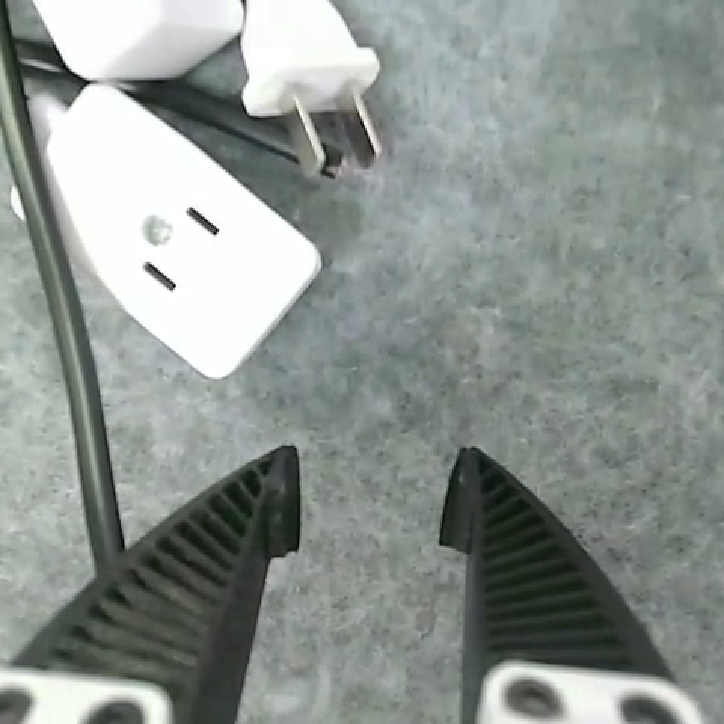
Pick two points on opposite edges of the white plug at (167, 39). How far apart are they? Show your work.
Real span ≈ 2.9 cm
Opposite edges: (53, 39), (231, 39)
Span in pixels = 231 - 53 = 178 px
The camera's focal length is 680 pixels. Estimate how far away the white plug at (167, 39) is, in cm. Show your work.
Depth = focal length * real span / span in pixels = 680 * 2.9 / 178 = 11.1 cm
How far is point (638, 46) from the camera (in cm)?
14.2
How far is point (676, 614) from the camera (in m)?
0.16
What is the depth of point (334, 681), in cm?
15.3
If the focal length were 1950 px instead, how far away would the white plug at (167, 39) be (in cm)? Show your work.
Depth = focal length * real span / span in pixels = 1950 * 2.9 / 178 = 31.8 cm
